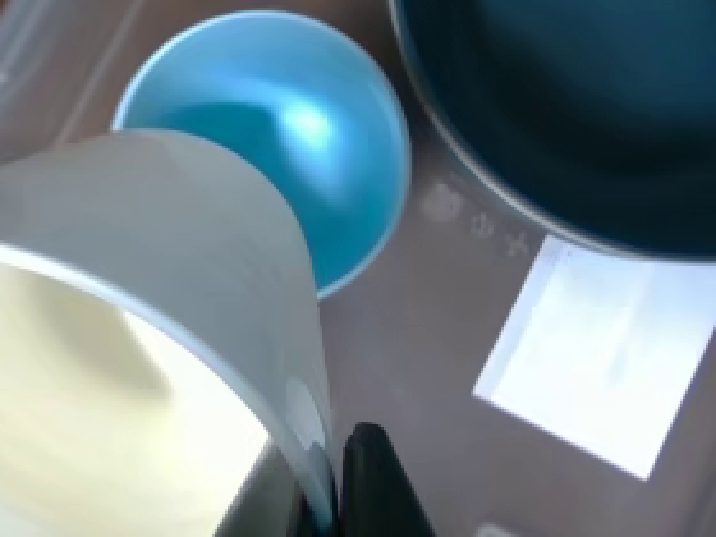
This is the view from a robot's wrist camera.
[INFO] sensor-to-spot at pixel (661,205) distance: 26.8 centimetres
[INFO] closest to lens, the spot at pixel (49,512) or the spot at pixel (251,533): the spot at pixel (251,533)
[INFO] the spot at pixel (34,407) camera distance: 14.5 centimetres
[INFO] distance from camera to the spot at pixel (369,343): 32.1 centimetres
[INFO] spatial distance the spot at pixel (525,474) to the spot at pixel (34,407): 21.9 centimetres
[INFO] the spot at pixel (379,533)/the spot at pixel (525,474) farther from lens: the spot at pixel (525,474)
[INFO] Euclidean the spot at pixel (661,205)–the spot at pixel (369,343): 11.7 centimetres
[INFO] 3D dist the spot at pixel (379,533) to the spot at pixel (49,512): 8.8 centimetres
